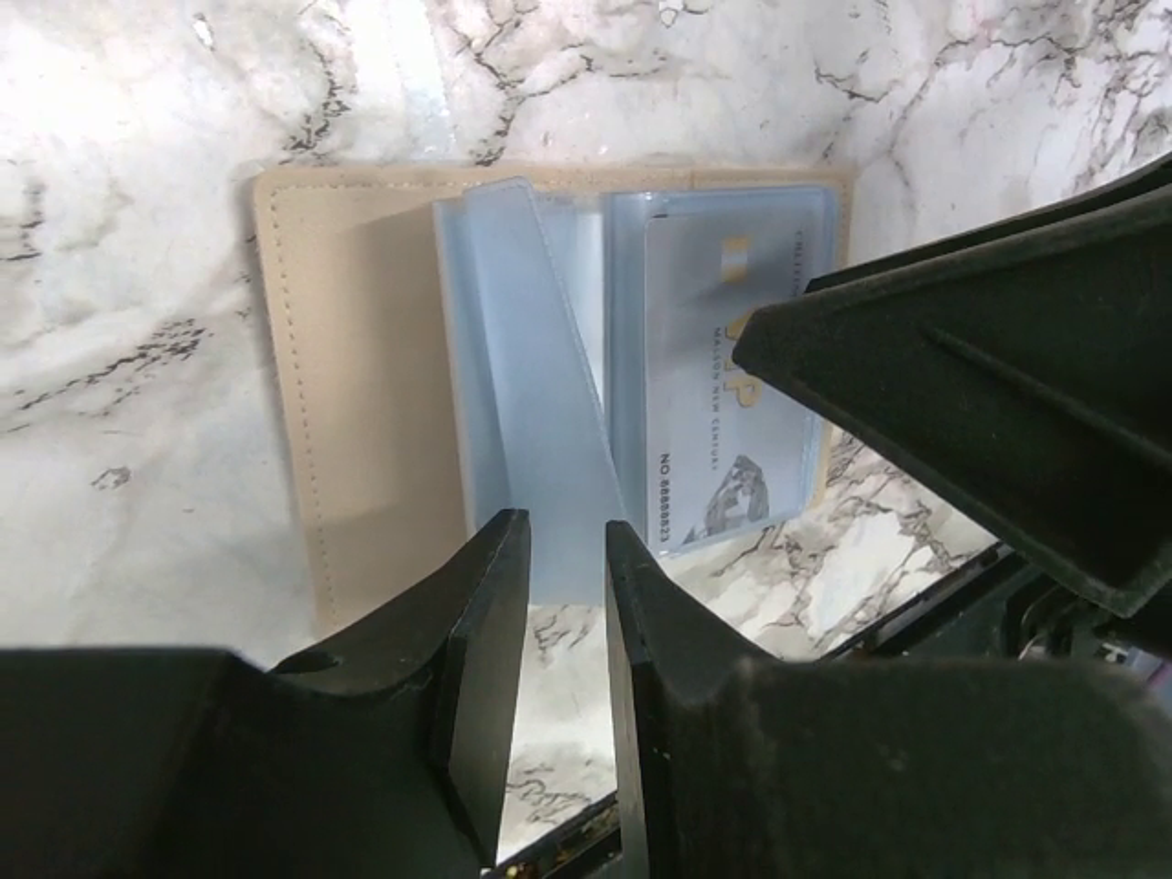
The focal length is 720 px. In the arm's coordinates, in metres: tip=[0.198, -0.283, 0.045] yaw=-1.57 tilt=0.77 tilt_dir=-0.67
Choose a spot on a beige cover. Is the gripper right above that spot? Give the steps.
Beige cover: pixel (348, 367)
Spot straight below the gripper: (560, 538)
Gap right in the picture ≈ -0.032 m
Gap up in the picture ≈ 0.034 m
Picture right, in the arm's axes = (cos(yaw), sin(yaw)) = (cos(-1.57), sin(-1.57)) = (0.001, -1.000)
Picture up, in the arm's axes = (-sin(yaw), cos(yaw)) = (1.000, 0.001)
Move = gap right × picture right + gap up × picture up = -0.032 × (0.001, -1.000) + 0.034 × (1.000, 0.001) = (0.034, 0.032) m
Target = tip + move = (0.198, -0.283) + (0.034, 0.032) = (0.232, -0.251) m
Distance to move = √(0.034² + 0.032²) = 0.047 m
Lined up (within 0.02 m)? 0.047 ≥ 0.02, so no
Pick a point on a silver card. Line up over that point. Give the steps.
Silver card: pixel (724, 394)
Spot straight below the gripper: (560, 538)
Gap right in the picture ≈ 0.059 m
Gap up in the picture ≈ 0.020 m
Picture right, in the arm's axes = (cos(yaw), sin(yaw)) = (cos(-1.57), sin(-1.57)) = (0.001, -1.000)
Picture up, in the arm's axes = (-sin(yaw), cos(yaw)) = (1.000, 0.001)
Move = gap right × picture right + gap up × picture up = 0.059 × (0.001, -1.000) + 0.020 × (1.000, 0.001) = (0.020, -0.059) m
Target = tip + move = (0.198, -0.283) + (0.020, -0.059) = (0.218, -0.342) m
Distance to move = √(0.020² + (-0.059)²) = 0.062 m
Already lined up (within 0.02 m)? 0.062 ≥ 0.02, so no
